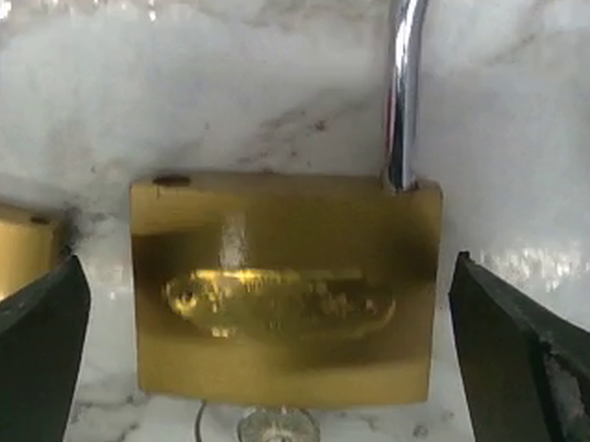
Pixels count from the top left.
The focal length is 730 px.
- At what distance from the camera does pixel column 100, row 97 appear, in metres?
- 0.161 m or so.
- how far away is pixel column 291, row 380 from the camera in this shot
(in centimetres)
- The camera is 16.5 cm from pixel column 291, row 380.
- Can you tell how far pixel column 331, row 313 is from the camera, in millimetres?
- It's roughly 158 mm from the lens.
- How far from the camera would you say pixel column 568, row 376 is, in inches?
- Estimated at 3.5 in.
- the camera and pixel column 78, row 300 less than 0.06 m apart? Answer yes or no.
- No.
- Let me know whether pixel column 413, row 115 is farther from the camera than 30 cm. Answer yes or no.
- No.
